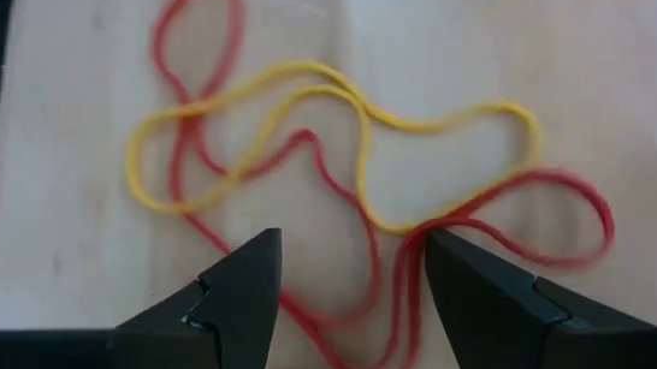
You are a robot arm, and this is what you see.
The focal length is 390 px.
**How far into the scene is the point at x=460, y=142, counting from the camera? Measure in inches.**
4.1 in

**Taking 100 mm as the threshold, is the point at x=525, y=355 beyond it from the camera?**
no

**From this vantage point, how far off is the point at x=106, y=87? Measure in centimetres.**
13.0 cm

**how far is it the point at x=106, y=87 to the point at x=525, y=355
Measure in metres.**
0.139 m

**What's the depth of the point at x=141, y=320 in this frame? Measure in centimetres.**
5.8 cm

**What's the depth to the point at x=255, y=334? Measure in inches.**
3.1 in

